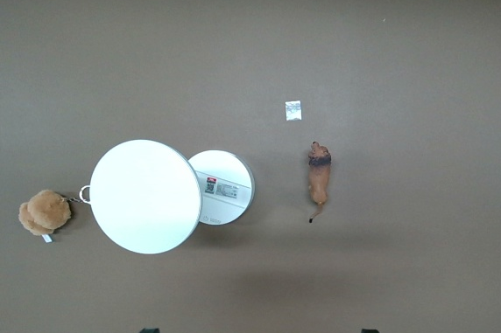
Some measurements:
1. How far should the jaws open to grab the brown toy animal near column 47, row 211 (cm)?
approximately 7.8 cm
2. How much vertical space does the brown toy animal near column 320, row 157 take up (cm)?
approximately 6.7 cm
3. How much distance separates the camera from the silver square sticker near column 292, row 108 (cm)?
approximately 54.0 cm
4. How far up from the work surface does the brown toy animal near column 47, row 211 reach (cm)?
approximately 4.1 cm
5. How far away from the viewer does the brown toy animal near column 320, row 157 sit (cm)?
approximately 48.3 cm
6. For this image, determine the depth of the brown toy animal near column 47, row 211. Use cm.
approximately 54.3 cm
